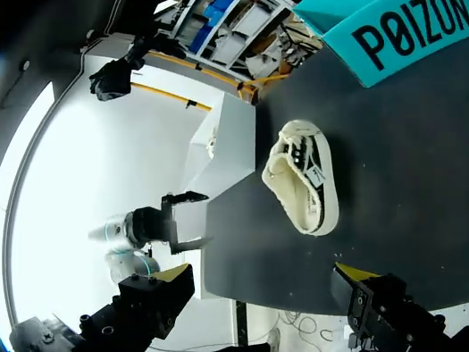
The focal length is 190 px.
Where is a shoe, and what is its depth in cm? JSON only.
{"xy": [303, 159], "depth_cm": 31.6}
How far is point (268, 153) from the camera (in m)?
0.534
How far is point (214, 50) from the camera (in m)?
1.707
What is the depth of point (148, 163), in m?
1.478
